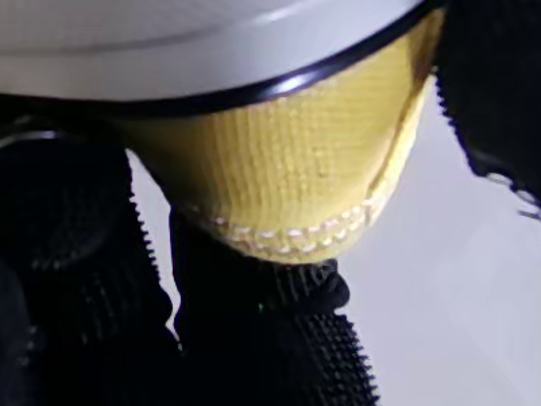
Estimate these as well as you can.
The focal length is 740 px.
Input: Depth estimate for pixel (x=371, y=259), please.
Output: ~48.0 cm.
Input: Which sits further from the lens, pixel (x=479, y=217) or pixel (x=281, y=327)?
Output: Pixel (x=479, y=217).
Input: How far does the camera sit from pixel (x=529, y=246)?
Output: ~49.9 cm.
Input: Is distance camera to pixel (x=279, y=300) smaller than 20 cm?
Output: Yes.
Input: Pixel (x=395, y=242) — depth?
Output: ~48.7 cm.
